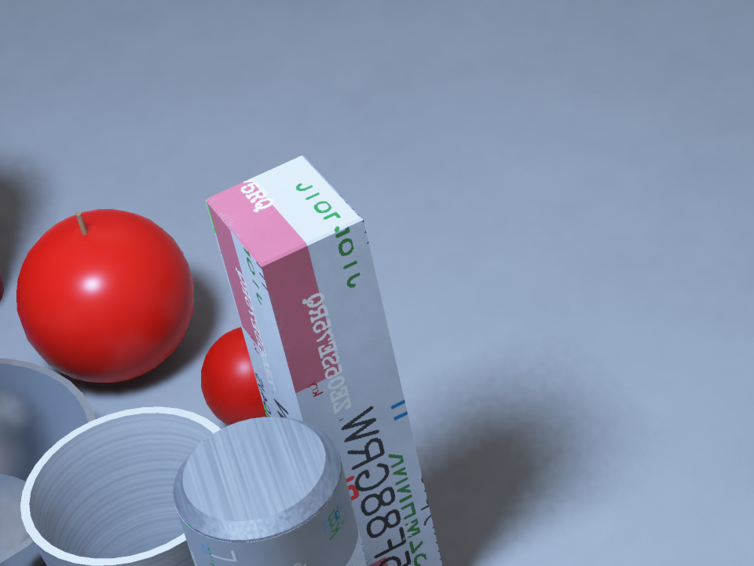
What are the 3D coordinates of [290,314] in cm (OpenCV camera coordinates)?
(-2.8, 1.0, 70.3)

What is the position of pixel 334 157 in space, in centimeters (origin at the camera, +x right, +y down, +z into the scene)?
(-2.0, -5.8, 102.8)

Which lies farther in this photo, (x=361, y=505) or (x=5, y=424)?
(x=5, y=424)

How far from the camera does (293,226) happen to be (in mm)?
699

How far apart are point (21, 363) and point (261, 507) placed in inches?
9.67

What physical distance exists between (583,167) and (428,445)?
0.595ft

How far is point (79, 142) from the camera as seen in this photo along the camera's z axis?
107.4 cm

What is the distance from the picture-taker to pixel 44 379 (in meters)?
0.879

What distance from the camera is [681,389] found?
86.9 cm

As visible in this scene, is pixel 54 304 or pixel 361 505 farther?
pixel 54 304

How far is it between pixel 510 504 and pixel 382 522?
8.1cm

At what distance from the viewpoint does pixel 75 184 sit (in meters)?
1.048

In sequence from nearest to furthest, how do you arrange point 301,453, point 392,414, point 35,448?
point 301,453 < point 392,414 < point 35,448

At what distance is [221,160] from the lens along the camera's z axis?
3.418ft

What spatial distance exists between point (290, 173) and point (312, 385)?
70 mm

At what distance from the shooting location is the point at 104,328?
88.9cm

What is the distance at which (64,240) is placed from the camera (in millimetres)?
901

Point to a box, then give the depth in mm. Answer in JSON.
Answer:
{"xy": [326, 344], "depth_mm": 717}
